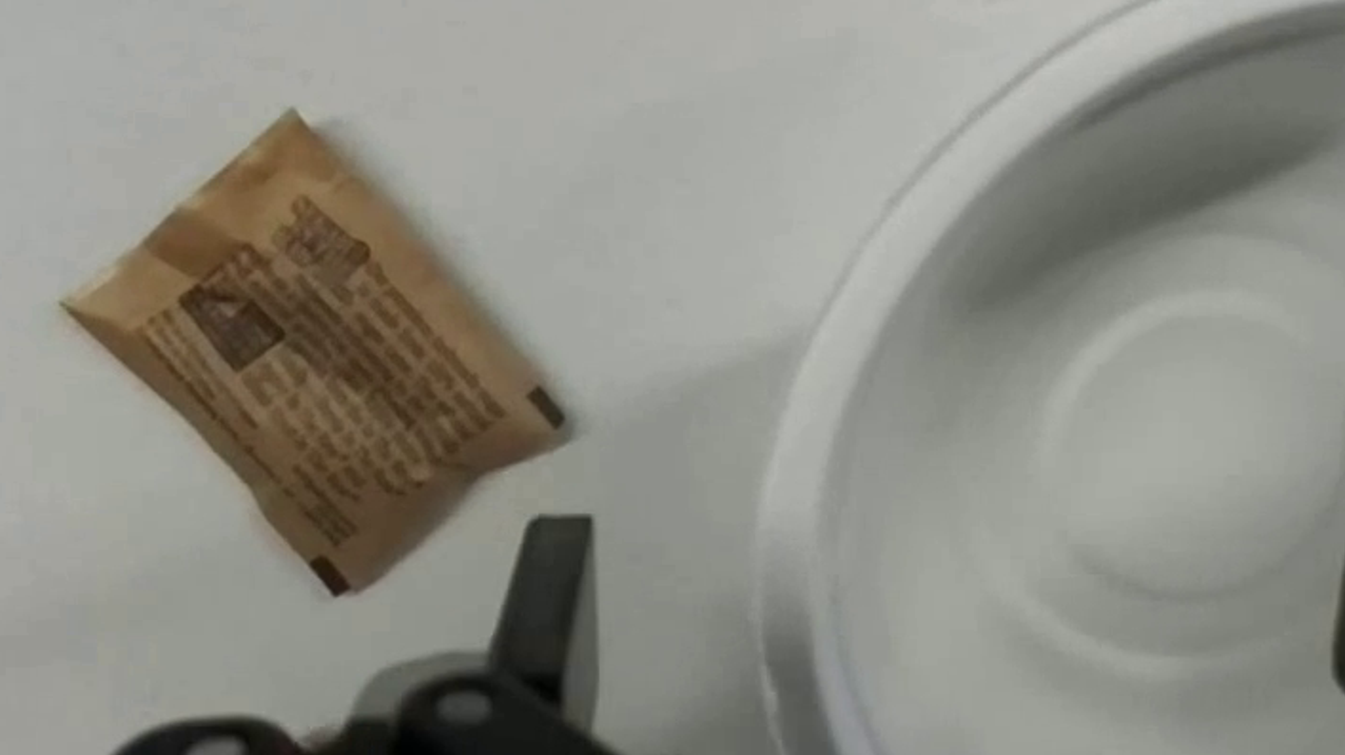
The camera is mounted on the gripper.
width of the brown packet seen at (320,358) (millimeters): 61
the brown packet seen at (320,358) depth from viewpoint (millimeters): 210
